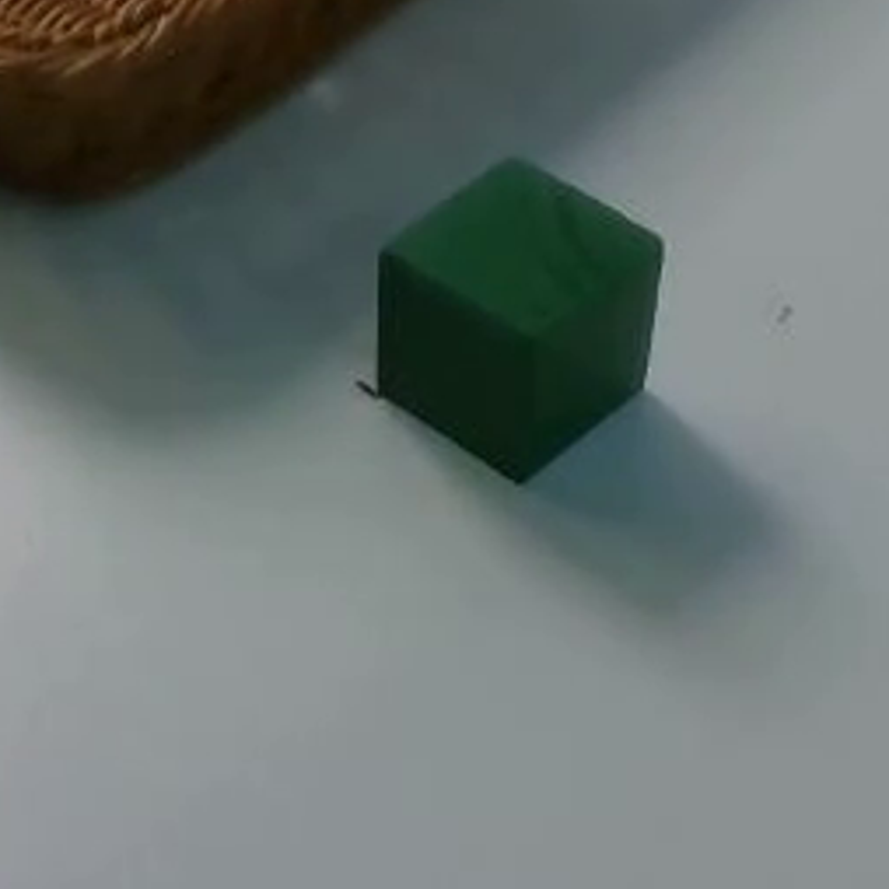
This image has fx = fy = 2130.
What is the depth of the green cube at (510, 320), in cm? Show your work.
Actual size ≈ 6.7 cm
Endpoints: (441, 429), (590, 196)
Apparent size = sqrt((590 - 441)^2 + (429 - 196)^2) = 277 px
Depth = focal length * actual size / apparent size = 2130 * 6.7 / 277 = 51.5 cm
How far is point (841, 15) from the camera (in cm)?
65.0
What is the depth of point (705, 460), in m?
0.530
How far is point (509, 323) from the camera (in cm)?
49.2
